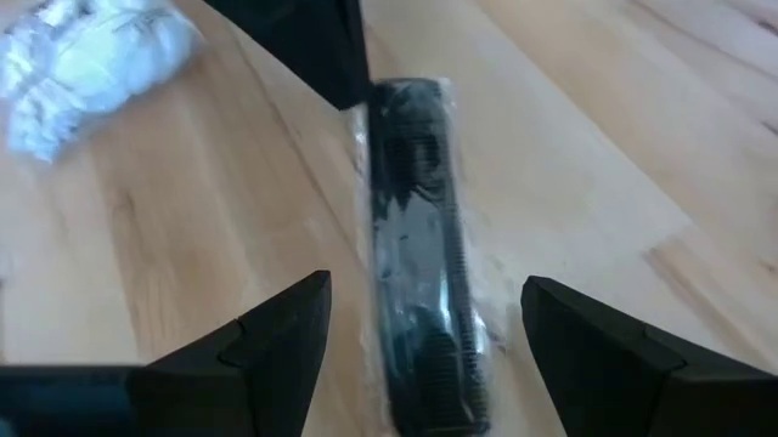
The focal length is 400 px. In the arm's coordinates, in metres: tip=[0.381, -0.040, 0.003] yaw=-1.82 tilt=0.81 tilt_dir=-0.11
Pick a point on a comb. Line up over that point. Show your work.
Comb: at (433, 370)
Where the gripper would land: (430, 300)
Offset right in the picture ~ 0.000 m
Offset up in the picture ~ -0.021 m
Picture right, in the arm's axes = (cos(yaw), sin(yaw)) = (cos(-1.82), sin(-1.82)) = (-0.247, -0.969)
Picture up, in the arm's axes = (-sin(yaw), cos(yaw)) = (0.969, -0.247)
Move = offset right * picture right + offset up * picture up = 0.000 * (-0.247, -0.969) + (-0.021) * (0.969, -0.247) = (-0.020, 0.005) m
Goal = tip + move = (0.381, -0.040) + (-0.020, 0.005) = (0.361, -0.035) m
Length of the move = sqrt((-0.020)**2 + 0.005**2) = 0.021 m
Lined up before the move (within 0.02 m)? 0.021 >= 0.02, so no
